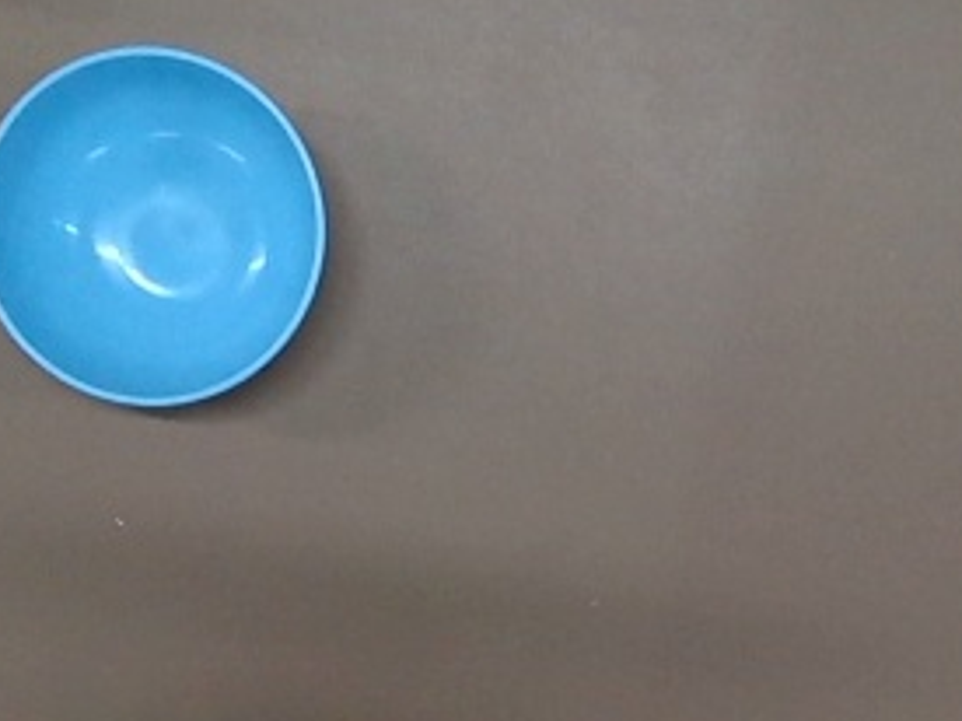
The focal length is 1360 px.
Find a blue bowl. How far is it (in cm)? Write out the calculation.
Location: (152, 225)
Edge pixels: (150, 47), (150, 407)
Apparent span = 407 - 47 = 360 px
Physical span ≈ 13.8 cm
Distance from the camera = focal length × physical span / apparent span = 1360 × 13.8 / 360 = 52.1 cm
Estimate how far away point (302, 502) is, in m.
0.580
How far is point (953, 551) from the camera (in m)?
0.579
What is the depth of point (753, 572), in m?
0.581
